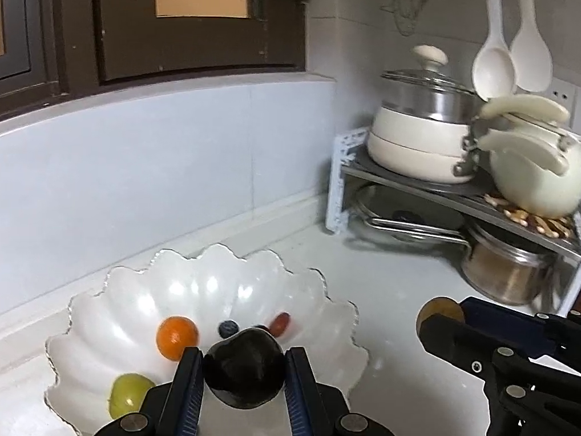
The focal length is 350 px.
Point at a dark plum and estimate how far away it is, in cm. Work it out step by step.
Pixel: (244, 370)
Edge pixels: (210, 388), (282, 351)
Size in pixels = √((282 − 210)² + (388 − 351)²) = 81 px
Actual size ≈ 2.8 cm
Depth = focal length × actual size ÷ size in pixels = 350 × 2.8 ÷ 81 = 12.1 cm
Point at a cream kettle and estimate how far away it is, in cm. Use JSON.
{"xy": [532, 171], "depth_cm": 31.6}
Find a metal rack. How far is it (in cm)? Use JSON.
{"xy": [463, 200], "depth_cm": 39.1}
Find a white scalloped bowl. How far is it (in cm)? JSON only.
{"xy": [201, 280], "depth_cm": 40.6}
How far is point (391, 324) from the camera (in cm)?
39.2
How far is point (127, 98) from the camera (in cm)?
33.4
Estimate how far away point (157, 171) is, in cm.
39.0
